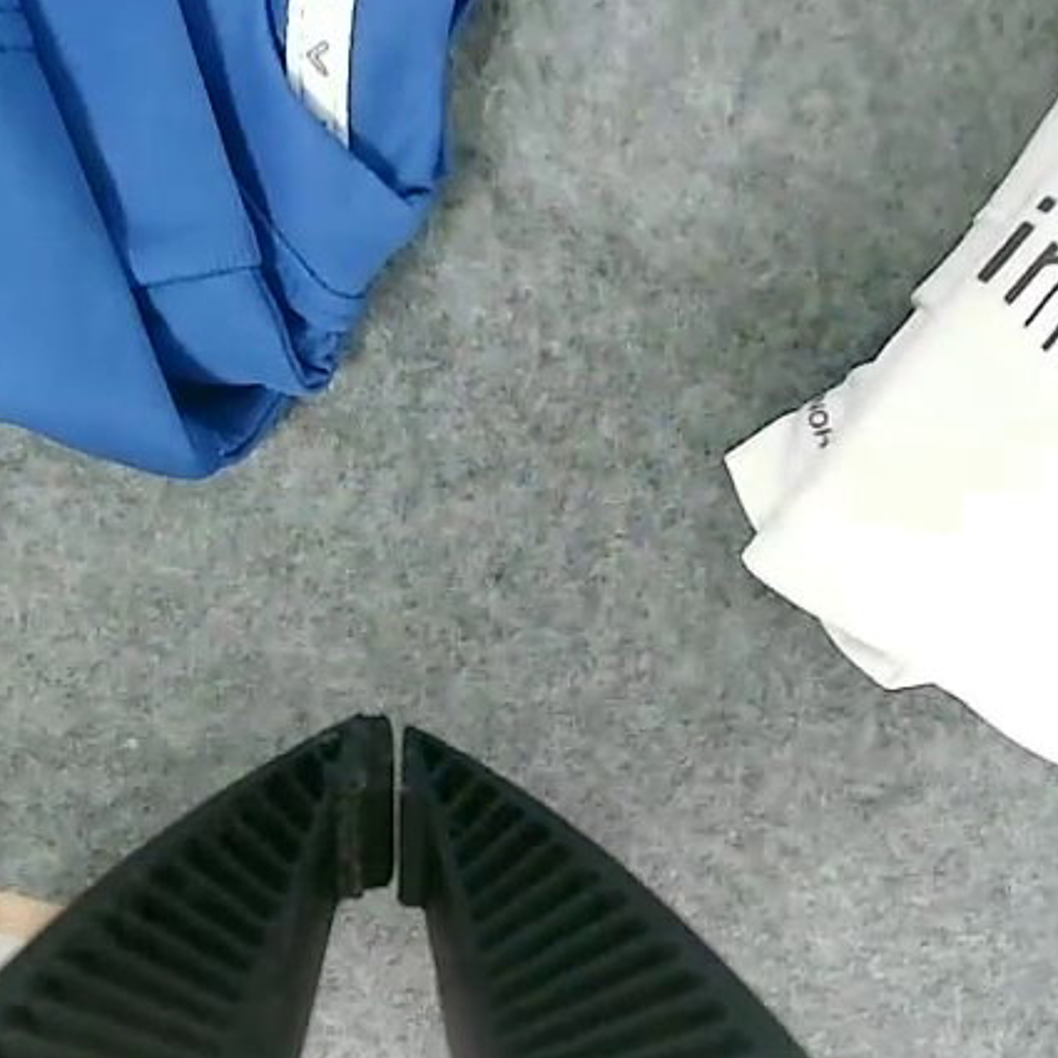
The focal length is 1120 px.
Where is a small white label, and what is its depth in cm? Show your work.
Location: (322, 21)
Opposite edges: (288, 53), (350, 57)
Apparent size = √((350 − 288)² + (57 − 53)²) = 62 px
True size ≈ 1.0 cm
Distance from the camera = focal length × true size ÷ apparent size = 1120 × 1.0 ÷ 62 = 18.1 cm
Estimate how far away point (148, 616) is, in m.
0.235
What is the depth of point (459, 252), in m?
0.216
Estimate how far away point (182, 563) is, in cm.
23.2
